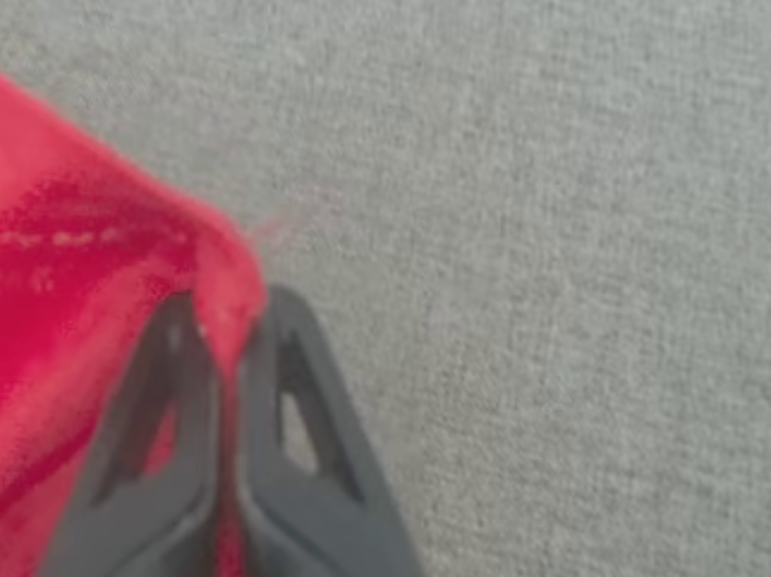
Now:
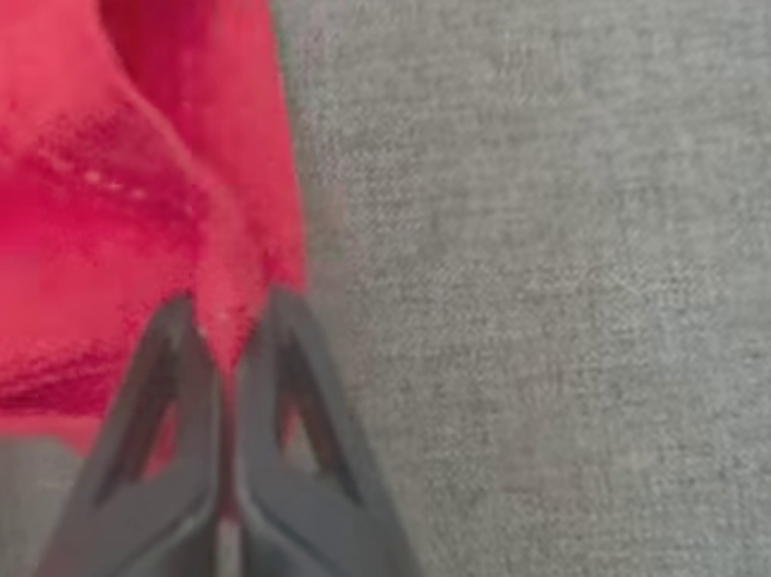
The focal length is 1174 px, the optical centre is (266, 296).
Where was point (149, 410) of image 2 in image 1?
on the gripper
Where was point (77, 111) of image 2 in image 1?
moved
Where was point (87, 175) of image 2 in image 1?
moved
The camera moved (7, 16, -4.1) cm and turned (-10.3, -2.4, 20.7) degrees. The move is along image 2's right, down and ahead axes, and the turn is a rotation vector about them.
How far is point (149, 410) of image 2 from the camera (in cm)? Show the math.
Same point in image 1: it moves with the camera, so can't triangulate
Depth by eye: about 9.1 cm
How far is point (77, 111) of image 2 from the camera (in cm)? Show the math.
Same point in image 1: it moved, so can't triangulate
Depth by eye: about 14.6 cm
